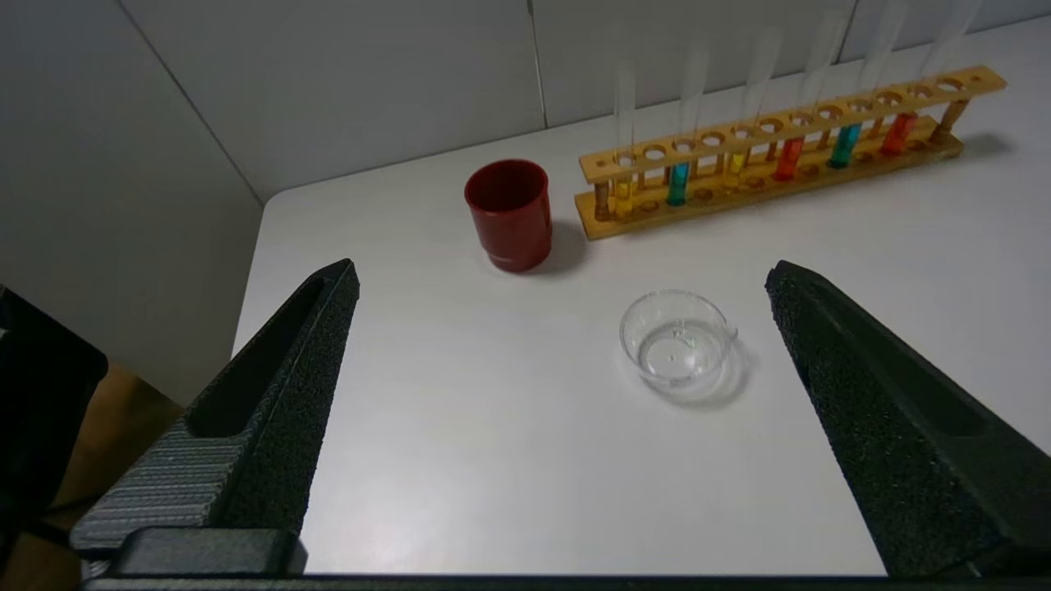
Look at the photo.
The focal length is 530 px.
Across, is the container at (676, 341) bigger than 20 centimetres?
nope
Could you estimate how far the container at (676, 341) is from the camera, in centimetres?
I'd estimate 46.9 centimetres.
